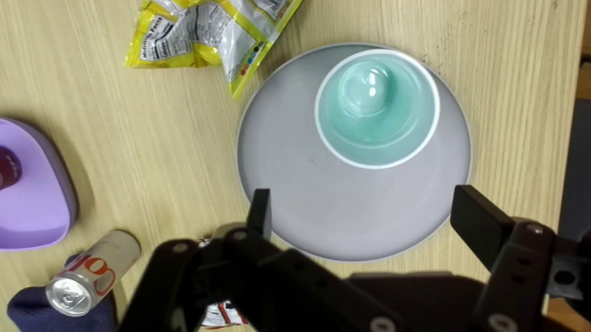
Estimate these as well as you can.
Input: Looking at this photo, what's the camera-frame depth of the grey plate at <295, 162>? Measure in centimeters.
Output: about 40.3 cm
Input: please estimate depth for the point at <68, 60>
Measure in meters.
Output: about 0.395 m
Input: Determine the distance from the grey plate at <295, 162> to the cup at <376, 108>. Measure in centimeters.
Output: about 11.1 cm
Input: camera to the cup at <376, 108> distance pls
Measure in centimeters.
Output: about 37.2 cm
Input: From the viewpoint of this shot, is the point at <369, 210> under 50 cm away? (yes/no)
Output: yes
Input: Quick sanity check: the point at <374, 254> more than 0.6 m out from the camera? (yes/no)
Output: no
